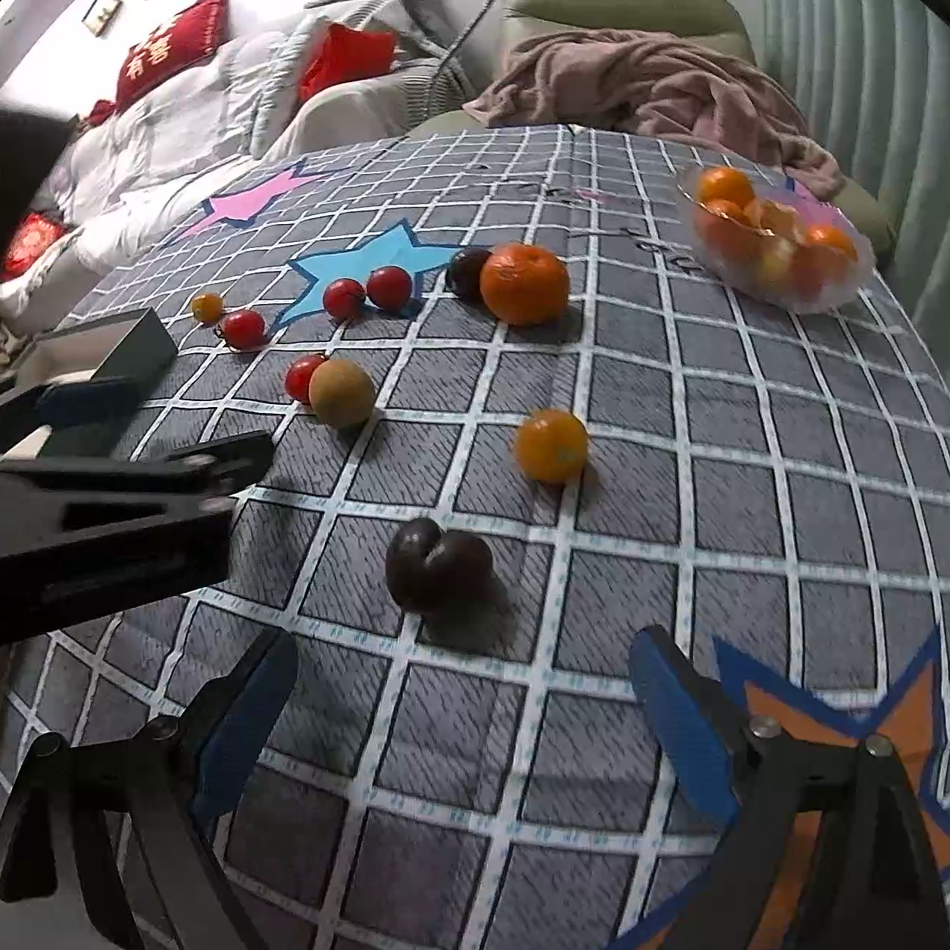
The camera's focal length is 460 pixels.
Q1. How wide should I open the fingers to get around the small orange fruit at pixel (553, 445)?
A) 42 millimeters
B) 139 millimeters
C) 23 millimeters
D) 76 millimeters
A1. C

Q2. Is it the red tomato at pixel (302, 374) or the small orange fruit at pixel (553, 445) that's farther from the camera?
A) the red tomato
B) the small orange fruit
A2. A

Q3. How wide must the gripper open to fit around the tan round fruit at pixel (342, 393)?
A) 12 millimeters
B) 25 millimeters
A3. B

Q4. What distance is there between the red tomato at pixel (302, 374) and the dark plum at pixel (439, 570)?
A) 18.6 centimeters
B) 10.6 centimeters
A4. B

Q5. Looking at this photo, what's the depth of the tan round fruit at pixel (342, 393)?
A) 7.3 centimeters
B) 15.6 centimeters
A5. B

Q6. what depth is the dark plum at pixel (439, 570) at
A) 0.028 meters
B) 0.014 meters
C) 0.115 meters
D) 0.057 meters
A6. C

